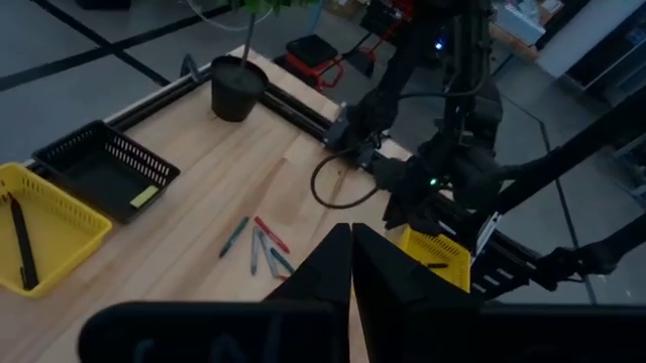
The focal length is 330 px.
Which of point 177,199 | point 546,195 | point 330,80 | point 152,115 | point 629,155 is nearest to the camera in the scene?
point 177,199

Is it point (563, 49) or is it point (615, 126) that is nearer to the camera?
point (615, 126)

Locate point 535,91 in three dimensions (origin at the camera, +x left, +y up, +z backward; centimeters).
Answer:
(-333.1, 147.9, -512.6)

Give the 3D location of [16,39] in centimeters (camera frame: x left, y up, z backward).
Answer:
(152.5, 71.6, -160.5)

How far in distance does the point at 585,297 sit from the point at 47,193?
3.170m

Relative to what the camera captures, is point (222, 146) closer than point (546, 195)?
Yes

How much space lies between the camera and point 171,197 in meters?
0.540

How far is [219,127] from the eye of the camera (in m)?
0.683

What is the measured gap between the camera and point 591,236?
3.078 meters

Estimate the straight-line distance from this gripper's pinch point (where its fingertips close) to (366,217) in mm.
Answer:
616

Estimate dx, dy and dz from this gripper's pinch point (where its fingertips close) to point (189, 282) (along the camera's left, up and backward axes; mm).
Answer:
(206, -123, -360)

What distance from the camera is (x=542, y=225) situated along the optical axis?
283.7 centimetres

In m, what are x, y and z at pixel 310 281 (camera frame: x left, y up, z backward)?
(0.003, -0.020, -0.066)

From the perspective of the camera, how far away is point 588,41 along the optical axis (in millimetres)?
4586

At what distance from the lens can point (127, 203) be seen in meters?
0.499

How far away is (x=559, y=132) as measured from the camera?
15.043ft

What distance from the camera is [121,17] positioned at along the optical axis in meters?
2.057

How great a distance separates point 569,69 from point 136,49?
5898 millimetres

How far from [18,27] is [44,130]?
73.1 centimetres

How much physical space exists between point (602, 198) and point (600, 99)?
2328mm

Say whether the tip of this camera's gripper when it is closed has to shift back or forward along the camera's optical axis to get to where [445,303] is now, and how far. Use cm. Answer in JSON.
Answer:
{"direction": "back", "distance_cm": 5.2}

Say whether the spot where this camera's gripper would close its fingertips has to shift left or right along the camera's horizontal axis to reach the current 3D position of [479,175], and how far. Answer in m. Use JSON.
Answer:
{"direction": "right", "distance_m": 0.216}

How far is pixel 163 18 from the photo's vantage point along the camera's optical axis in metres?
2.243

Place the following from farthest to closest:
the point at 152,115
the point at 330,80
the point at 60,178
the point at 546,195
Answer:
1. the point at 546,195
2. the point at 330,80
3. the point at 152,115
4. the point at 60,178

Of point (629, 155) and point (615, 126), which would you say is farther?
point (629, 155)

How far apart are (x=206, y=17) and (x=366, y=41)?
5.472 feet

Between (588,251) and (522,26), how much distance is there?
1.861 metres
